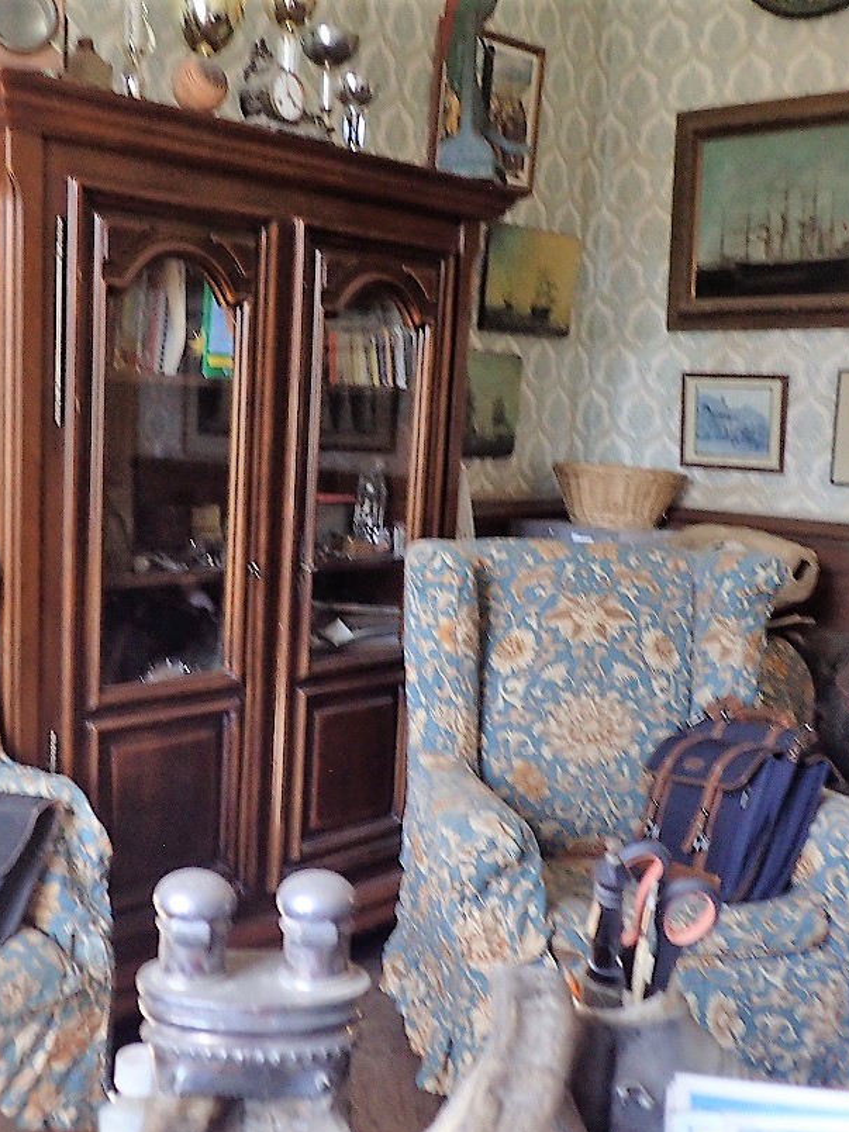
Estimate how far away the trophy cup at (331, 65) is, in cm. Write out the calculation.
Edges: (349, 31), (321, 126)
True span: about 21.7 cm
Span in the image = sqrt((349 - 321)^2 + (126 - 31)^2) = 99 px
Focal length: about 1460 px
Distance from the camera = focal length * true span / span in the image = 1460 * 21.7 / 99 = 320.0 cm
